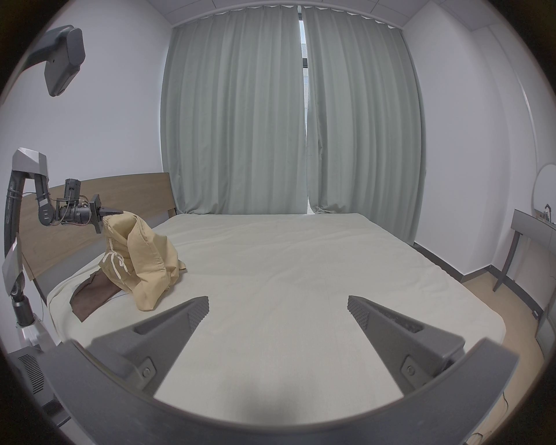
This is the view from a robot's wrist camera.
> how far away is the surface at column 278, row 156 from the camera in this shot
4.3 feet
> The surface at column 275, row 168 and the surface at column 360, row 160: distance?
2.7 feet
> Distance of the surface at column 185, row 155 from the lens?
4.3 feet
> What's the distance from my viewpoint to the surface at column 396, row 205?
4.4 feet
